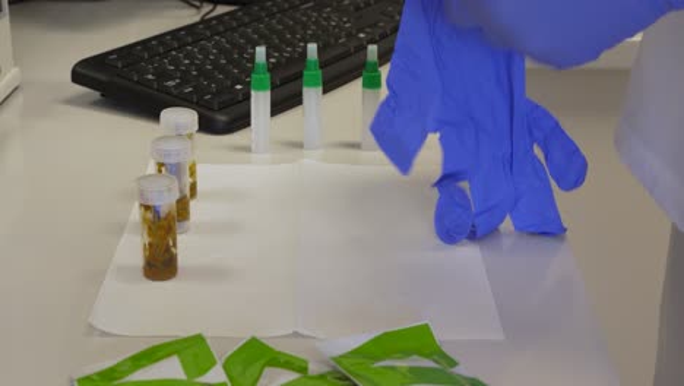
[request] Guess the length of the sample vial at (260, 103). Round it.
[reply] 0.1 metres.
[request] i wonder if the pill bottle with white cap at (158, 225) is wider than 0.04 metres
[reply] No.
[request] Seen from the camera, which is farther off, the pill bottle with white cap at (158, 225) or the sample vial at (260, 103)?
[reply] The sample vial.
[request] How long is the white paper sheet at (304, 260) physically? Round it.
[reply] 0.3 metres.
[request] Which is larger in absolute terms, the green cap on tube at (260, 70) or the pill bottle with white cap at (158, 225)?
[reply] The pill bottle with white cap.
